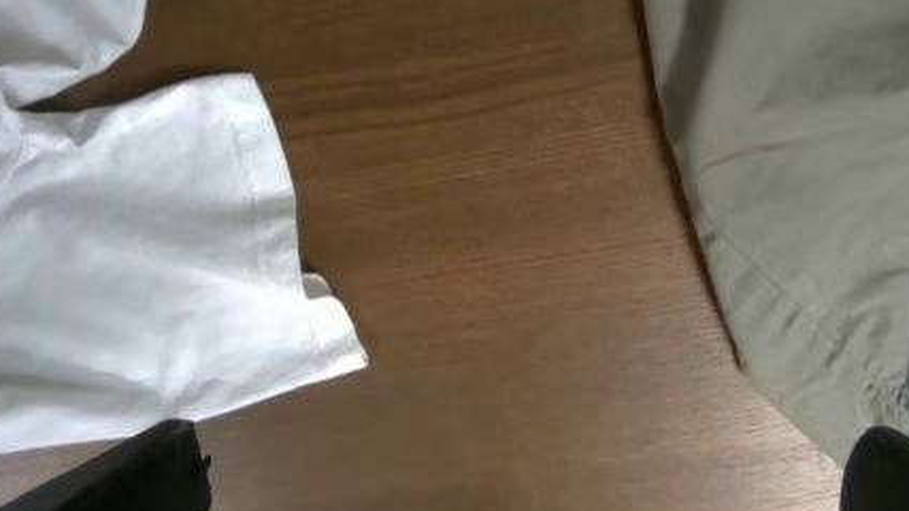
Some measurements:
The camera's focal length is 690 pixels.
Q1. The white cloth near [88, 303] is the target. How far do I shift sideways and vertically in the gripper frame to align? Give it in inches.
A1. left 8.5 inches, then down 4.4 inches

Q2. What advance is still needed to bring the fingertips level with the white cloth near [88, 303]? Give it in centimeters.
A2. 21.5 centimeters

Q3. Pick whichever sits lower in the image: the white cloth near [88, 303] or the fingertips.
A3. the fingertips

